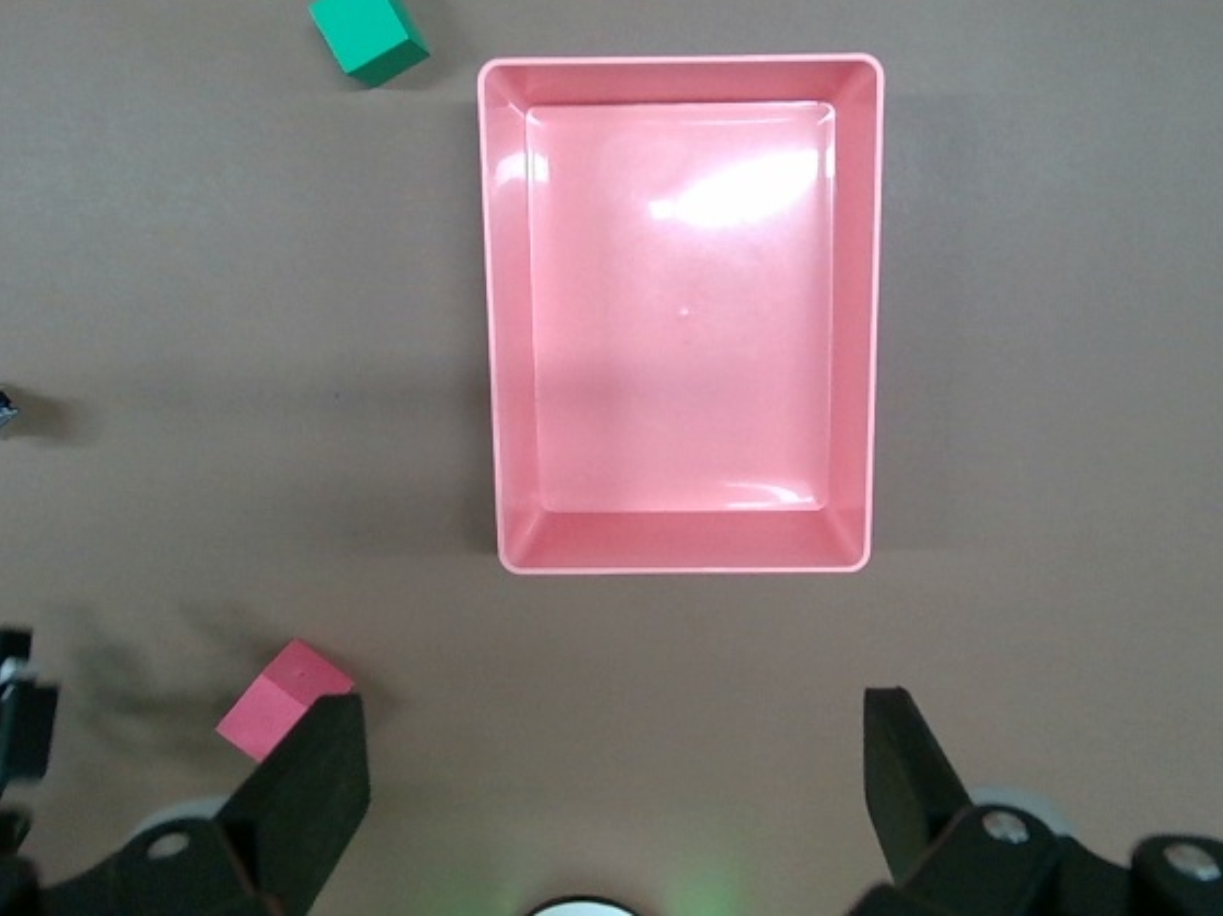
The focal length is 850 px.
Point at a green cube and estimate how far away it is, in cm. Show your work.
Pixel: (367, 27)
Edges: (331, 52), (405, 8)
Apparent size = sqrt((405 - 331)^2 + (52 - 8)^2) = 86 px
True size: about 5.5 cm
Distance from the camera = focal length * true size / apparent size = 850 * 5.5 / 86 = 54.4 cm
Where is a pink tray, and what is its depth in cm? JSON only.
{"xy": [682, 204], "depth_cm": 60.4}
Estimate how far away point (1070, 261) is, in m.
0.609
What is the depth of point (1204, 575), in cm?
64.9
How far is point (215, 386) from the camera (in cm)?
63.3
